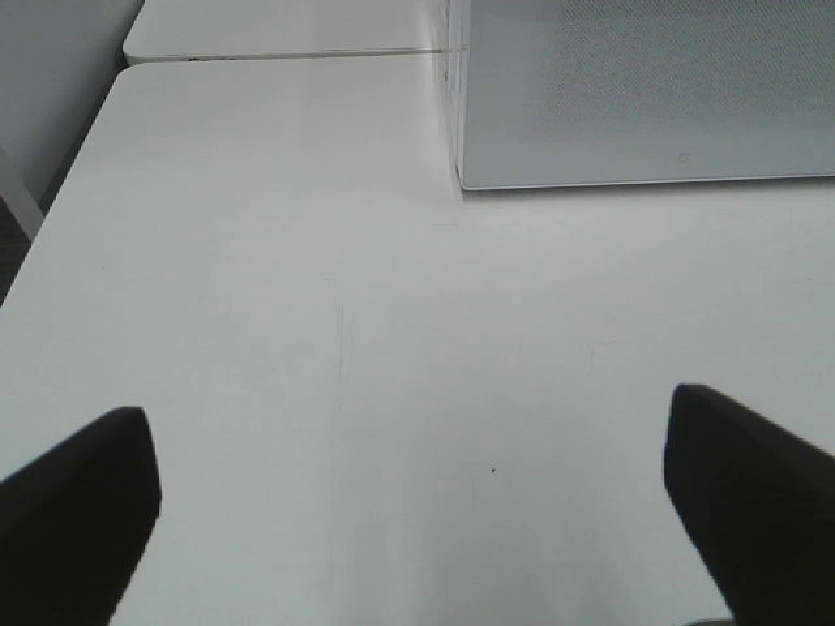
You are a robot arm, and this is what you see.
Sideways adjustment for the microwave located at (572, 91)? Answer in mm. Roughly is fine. 119 to the right
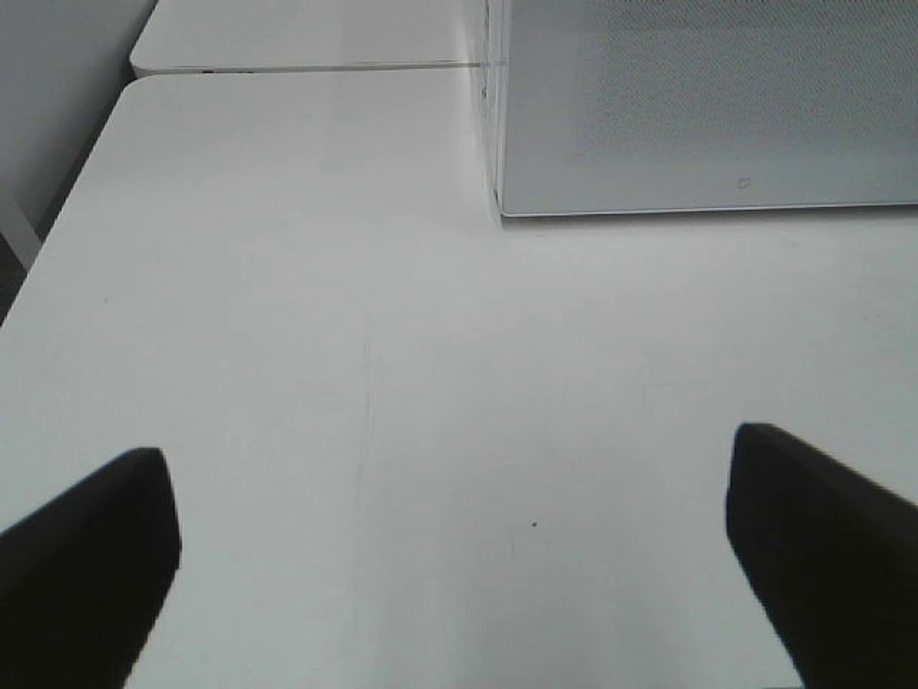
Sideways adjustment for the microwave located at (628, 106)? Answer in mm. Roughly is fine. 118 to the right
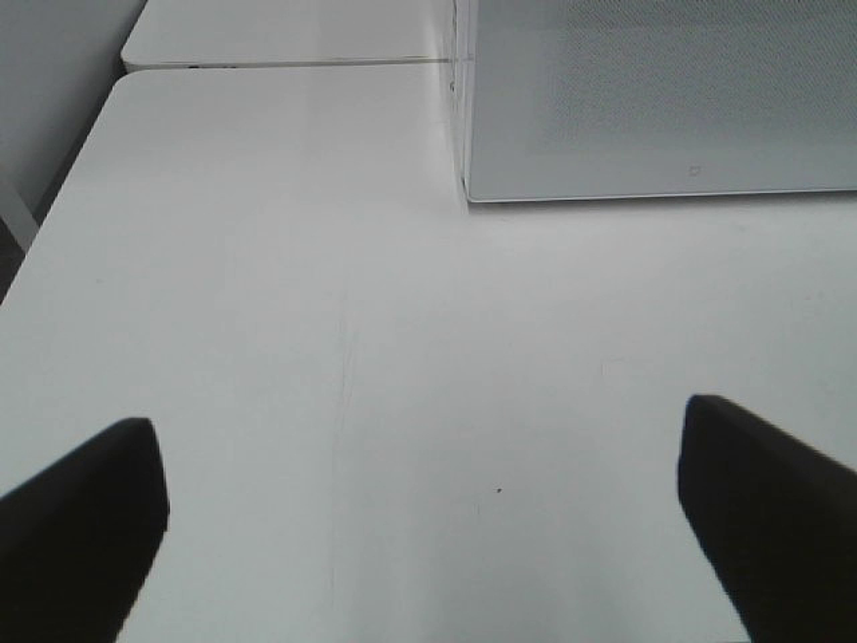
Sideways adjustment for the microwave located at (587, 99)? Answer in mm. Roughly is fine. 118 to the right
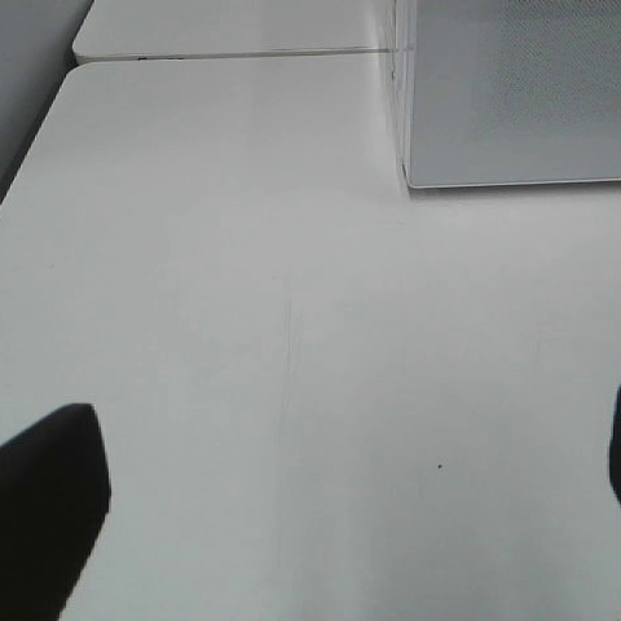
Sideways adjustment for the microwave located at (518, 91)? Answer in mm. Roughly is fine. 119 to the right
